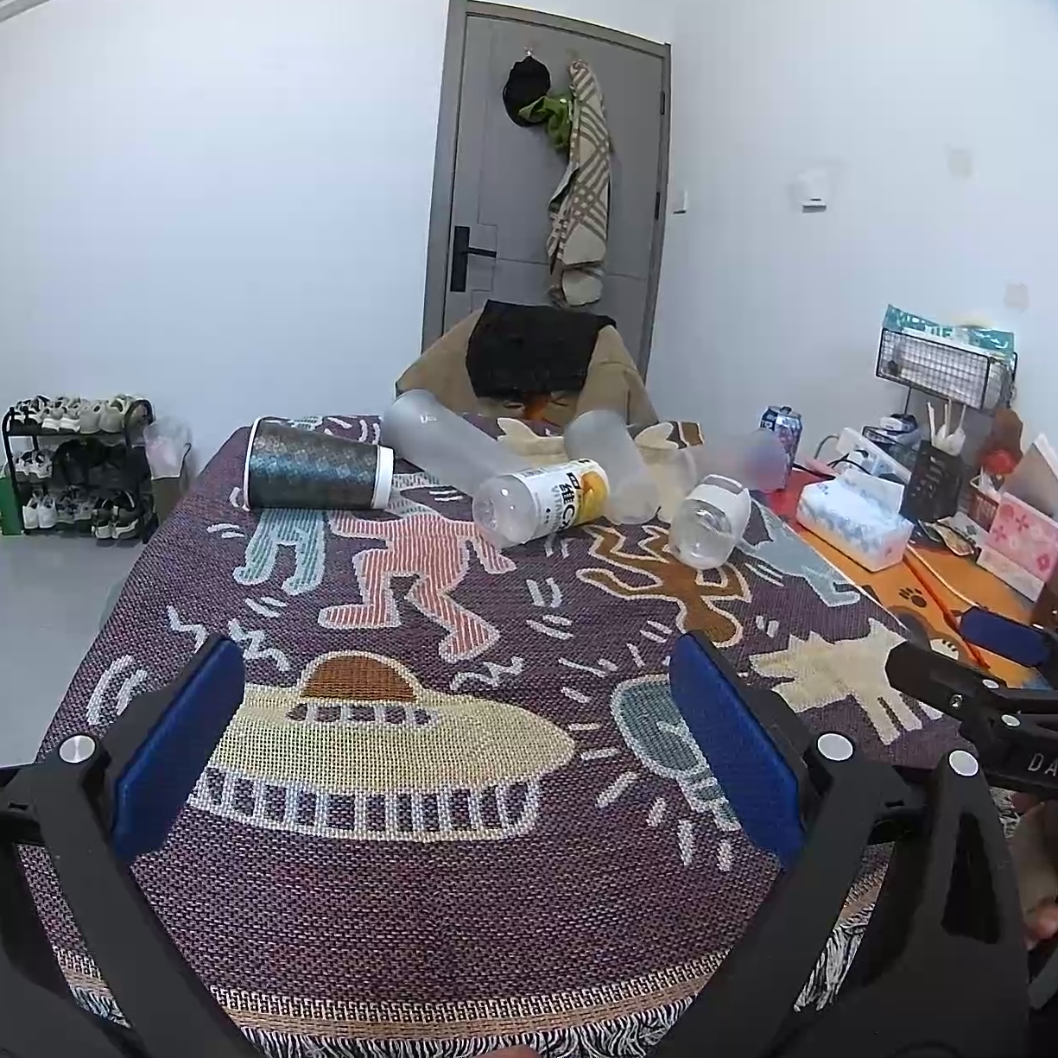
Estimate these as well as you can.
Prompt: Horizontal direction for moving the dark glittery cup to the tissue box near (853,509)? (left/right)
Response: right

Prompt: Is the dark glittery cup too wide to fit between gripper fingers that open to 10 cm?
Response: No

